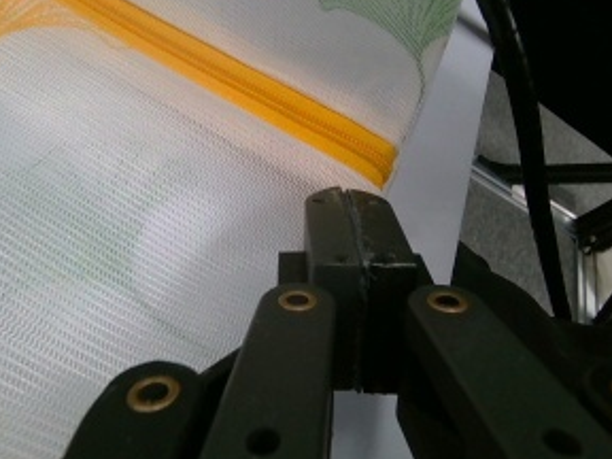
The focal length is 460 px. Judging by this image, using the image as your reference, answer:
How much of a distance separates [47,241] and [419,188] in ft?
0.322

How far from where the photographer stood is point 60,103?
100 mm

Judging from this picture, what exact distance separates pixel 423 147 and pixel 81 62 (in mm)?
99

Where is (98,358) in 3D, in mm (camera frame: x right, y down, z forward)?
(-37, 23, 81)

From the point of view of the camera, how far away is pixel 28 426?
2.90 inches

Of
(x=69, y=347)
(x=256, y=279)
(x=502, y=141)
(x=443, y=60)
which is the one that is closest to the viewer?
(x=69, y=347)

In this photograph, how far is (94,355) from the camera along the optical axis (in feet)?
0.265

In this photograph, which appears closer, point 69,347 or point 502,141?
point 69,347

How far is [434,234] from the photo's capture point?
127 mm

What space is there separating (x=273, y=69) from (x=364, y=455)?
100 mm

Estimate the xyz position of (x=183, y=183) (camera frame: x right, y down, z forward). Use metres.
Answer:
(-0.028, -0.010, 0.104)

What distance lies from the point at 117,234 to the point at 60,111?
0.103ft

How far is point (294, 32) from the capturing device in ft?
0.453

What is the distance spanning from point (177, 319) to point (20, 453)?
3.2 cm

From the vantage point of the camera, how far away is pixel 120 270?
3.55 inches

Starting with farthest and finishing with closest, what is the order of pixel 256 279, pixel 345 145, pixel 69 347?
pixel 345 145 → pixel 256 279 → pixel 69 347

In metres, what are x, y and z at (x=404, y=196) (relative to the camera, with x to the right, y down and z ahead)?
(0.028, -0.010, 0.134)

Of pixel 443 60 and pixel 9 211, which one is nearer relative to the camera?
pixel 9 211

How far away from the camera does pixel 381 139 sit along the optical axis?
0.134 m

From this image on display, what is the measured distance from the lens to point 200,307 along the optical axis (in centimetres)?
9.4

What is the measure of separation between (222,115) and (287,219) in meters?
0.032

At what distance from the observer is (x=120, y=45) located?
0.370 feet

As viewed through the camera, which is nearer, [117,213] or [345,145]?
[117,213]
